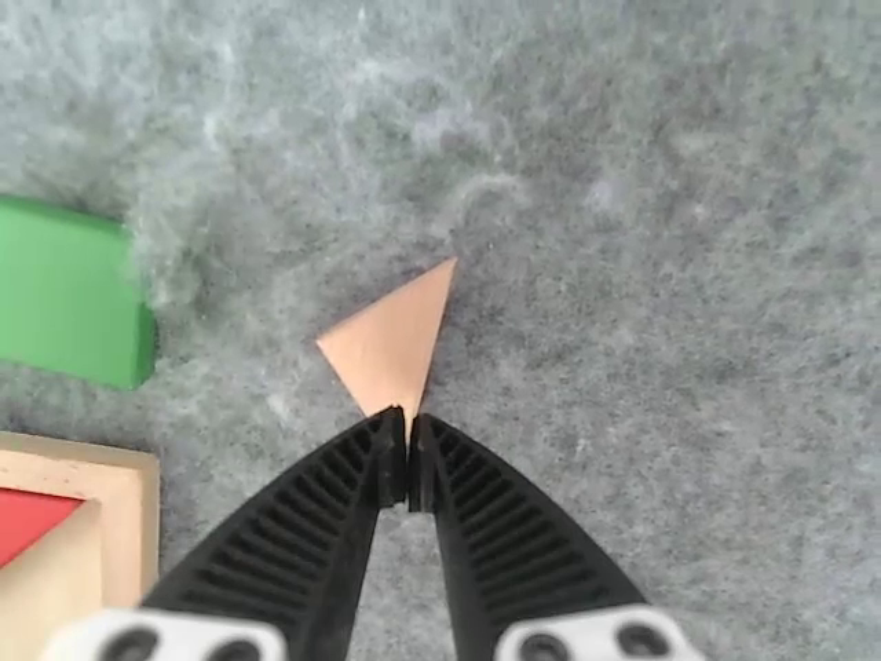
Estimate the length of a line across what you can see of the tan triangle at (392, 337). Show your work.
True size ≈ 2.1 cm
Edges: (338, 324), (433, 348)
Size in the image = √((433 − 338)² + (348 − 324)²) = 98 px
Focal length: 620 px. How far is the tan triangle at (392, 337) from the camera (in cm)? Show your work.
Distance = focal length × true size ÷ size in the image = 620 × 2.1 ÷ 98 = 13.3 cm
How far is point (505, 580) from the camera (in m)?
0.09
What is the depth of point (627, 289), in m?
0.14
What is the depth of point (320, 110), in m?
0.13
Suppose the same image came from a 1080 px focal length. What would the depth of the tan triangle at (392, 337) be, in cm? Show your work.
Distance = focal length × true size ÷ size in the image = 1080 × 2.1 ÷ 98 = 23.1 cm
